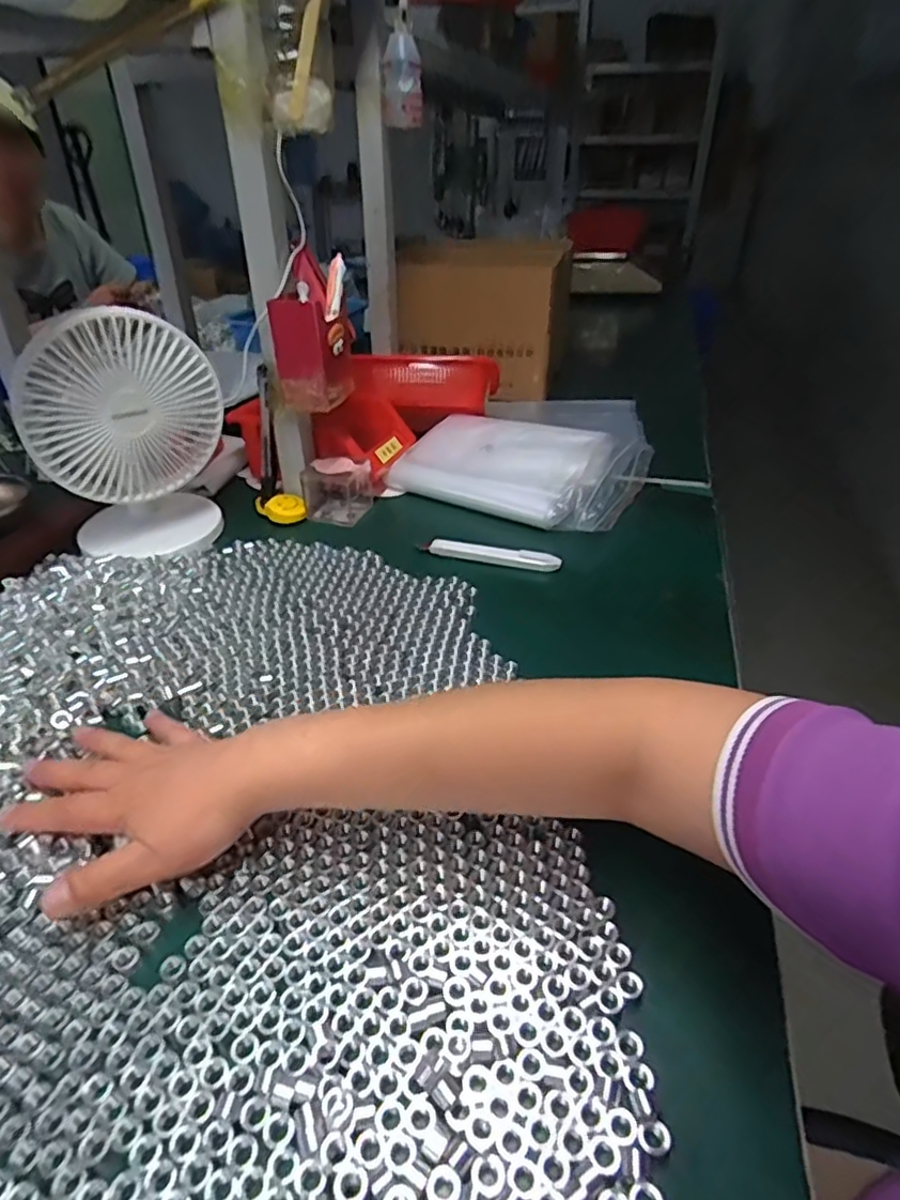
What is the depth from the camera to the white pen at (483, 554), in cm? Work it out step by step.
Edge pixels: (422, 546), (562, 565)
Real size across the view ≈ 13.4 cm
Size in pixels = √((562 - 422)² + (565 - 546)²) = 141 px
Focal length ≈ 660 px
Distance = focal length · real size / size in pixels = 660 · 13.4 / 141 = 62.7 cm
